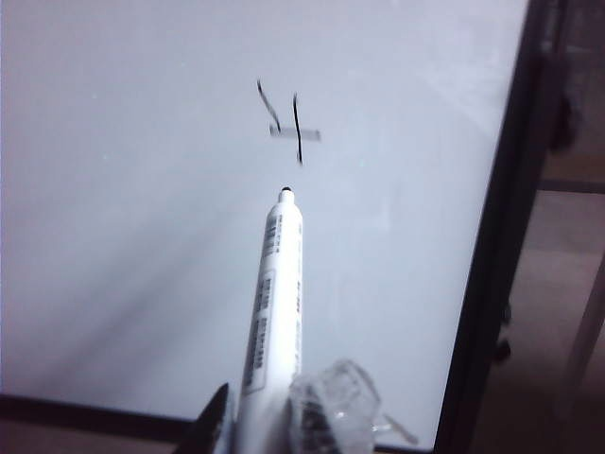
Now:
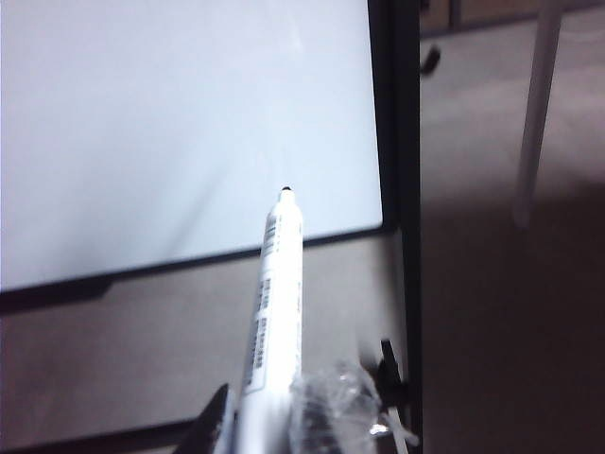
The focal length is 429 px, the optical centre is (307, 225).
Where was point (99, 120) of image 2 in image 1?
[240, 326]
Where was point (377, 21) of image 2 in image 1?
[466, 324]
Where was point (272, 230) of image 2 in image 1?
moved
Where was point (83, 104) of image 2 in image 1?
[234, 314]
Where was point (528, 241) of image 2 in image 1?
[565, 437]
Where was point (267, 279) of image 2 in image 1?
moved
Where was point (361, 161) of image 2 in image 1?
[427, 403]
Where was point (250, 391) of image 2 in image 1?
on the gripper
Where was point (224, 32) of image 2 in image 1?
[350, 301]
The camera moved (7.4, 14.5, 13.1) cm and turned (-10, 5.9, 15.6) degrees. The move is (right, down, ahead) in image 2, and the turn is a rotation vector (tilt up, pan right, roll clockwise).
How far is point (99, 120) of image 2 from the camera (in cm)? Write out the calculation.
In image 1: (240, 326)
Lens distortion: small
Without the rotation = (240, 326) rotated by (10, -5.9, -15.6) degrees = (216, 271)
Disparity in y = 271 - 120 = 151 px
Pixels from centre = 271 - 225 = 46 px
Depth = (focal length * move down - pixels from centre * move ahead) / disparity = (429 * 14.5 - 46 * 13.1) / 151 = (6220.5 - 602.6) / 151 = 5617.9 / 151 = 37.2 cm
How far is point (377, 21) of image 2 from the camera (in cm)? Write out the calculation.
In image 1: (466, 324)
Lens distortion: small
Without the rotation = (466, 324) rotated by (10, -5.9, -15.6) degrees = (425, 208)
Disparity in y = 208 - 21 = 187 px
Pixels from centre = 208 - 225 = -17 px
Depth = (focal length * move down - pixels from centre * move ahead) / disparity = (429 * 14.5 - (-17) * 13.1) / 187 = (6220.5 - (-222.7)) / 187 = 6443.2 / 187 = 34.5 cm
